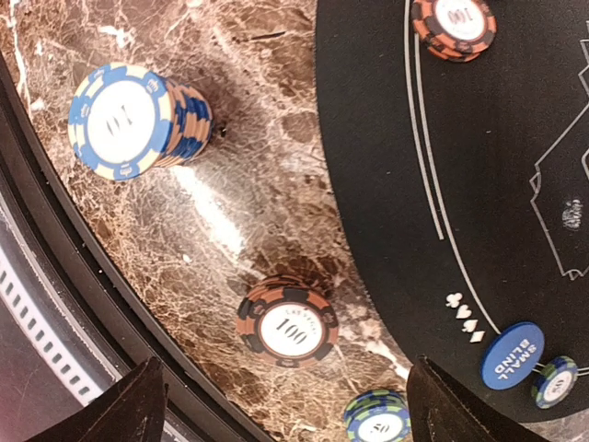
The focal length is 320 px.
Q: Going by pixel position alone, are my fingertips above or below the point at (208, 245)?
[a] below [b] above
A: a
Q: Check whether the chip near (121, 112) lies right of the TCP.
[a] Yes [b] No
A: b
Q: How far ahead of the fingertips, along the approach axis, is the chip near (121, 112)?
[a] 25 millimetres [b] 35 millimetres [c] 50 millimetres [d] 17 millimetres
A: b
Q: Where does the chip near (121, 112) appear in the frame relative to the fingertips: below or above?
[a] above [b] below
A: a
